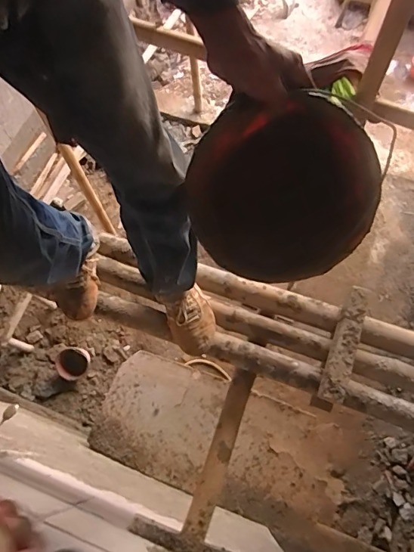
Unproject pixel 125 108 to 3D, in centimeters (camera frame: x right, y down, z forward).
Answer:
(-10.3, -21.2, 53.4)

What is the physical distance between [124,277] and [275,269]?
55.2 cm

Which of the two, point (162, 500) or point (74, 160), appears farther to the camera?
point (74, 160)

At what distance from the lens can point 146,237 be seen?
0.761m

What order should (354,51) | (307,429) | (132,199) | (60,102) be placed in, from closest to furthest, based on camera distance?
(60,102) → (132,199) → (354,51) → (307,429)

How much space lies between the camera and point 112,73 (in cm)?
51.3

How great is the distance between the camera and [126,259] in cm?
107.2

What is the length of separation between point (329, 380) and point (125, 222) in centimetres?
53.5

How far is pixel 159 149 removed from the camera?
57.6 centimetres

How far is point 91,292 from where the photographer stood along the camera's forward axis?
0.994m

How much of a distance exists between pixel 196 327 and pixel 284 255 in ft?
1.336

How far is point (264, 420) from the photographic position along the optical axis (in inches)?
77.57

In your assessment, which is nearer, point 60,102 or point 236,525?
point 60,102

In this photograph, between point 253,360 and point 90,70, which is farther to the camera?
point 253,360

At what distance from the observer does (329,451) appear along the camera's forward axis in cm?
196.1

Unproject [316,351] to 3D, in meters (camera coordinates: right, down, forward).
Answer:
(0.250, 0.173, 0.958)

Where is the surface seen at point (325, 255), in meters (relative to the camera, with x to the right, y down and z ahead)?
(0.159, -0.027, 0.562)

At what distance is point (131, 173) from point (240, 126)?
0.554ft

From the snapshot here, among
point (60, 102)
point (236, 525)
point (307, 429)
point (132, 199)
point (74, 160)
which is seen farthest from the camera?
point (74, 160)

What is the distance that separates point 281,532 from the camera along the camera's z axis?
181.9cm

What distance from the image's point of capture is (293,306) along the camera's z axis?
39.31 inches

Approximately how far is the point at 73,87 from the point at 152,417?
5.822ft

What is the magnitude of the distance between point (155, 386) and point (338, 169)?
5.832 feet
